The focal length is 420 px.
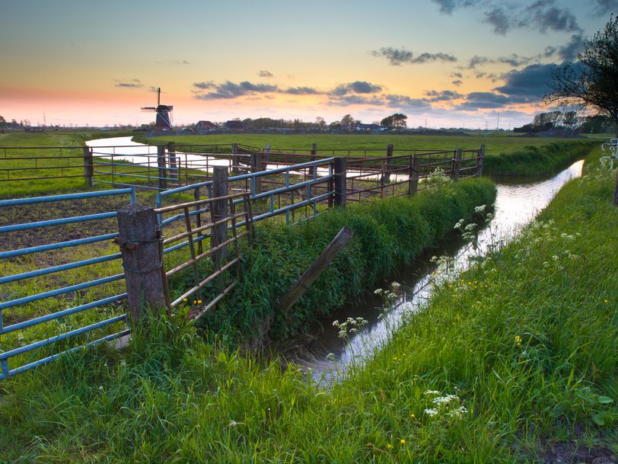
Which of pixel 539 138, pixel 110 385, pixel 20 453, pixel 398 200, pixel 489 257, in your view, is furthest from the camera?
pixel 539 138

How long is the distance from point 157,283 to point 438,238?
8916mm

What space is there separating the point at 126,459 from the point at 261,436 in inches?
33.6

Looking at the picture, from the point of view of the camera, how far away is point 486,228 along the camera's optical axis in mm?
12922

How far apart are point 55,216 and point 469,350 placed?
9.80 metres

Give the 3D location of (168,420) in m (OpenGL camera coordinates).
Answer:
(-0.99, -1.33, -2.95)

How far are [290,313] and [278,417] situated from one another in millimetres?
2816

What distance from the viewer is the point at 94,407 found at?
10.0 ft

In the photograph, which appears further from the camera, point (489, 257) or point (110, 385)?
point (489, 257)

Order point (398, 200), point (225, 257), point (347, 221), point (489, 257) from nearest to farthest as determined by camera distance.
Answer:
point (225, 257) < point (489, 257) < point (347, 221) < point (398, 200)

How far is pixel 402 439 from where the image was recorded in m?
2.65

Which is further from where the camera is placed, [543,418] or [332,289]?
[332,289]

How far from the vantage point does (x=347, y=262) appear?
7.26m

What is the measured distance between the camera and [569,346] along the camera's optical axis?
377cm

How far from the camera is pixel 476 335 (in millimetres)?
4004

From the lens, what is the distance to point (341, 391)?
3.48 m

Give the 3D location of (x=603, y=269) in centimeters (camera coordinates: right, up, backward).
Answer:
(397, -50, -561)

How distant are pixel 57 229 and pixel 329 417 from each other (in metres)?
8.02

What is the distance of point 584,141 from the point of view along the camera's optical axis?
67688mm

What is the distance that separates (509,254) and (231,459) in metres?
5.75

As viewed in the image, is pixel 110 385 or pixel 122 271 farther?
pixel 122 271

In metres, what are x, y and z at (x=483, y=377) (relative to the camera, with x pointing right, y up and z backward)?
(1.44, -1.20, -3.44)

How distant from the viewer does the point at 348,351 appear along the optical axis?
18.5 feet
